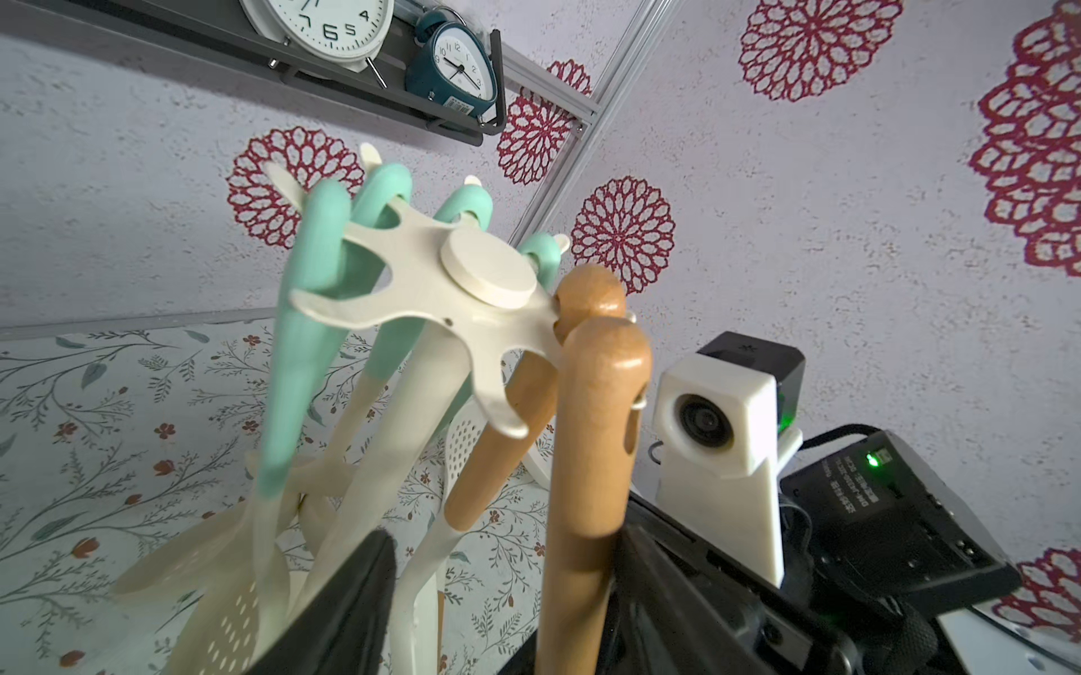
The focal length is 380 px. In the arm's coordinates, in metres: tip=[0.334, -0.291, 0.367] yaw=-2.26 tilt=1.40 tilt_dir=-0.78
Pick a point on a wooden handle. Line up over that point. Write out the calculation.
Wooden handle: pixel (580, 493)
Where the gripper would land: (514, 547)
Gap right in the image ≈ 0.001 m
Gap up in the image ≈ 0.000 m
Image right, in the arm's axes = (cos(yaw), sin(yaw)) = (cos(-2.26), sin(-2.26)) = (-0.636, -0.772)
Image up, in the arm's axes = (-sin(yaw), cos(yaw)) = (0.772, -0.636)
Move = gap right * image right + gap up * image up = 0.001 * (-0.636, -0.772) + 0.000 * (0.772, -0.636) = (-0.001, -0.001) m
New position = tip + move = (0.334, -0.291) + (-0.001, -0.001) = (0.333, -0.292) m
Distance to move = sqrt((-0.001)^2 + (-0.001)^2) = 0.001 m
Lined up before the move (within 0.02 m)? 0.001 < 0.02, so yes
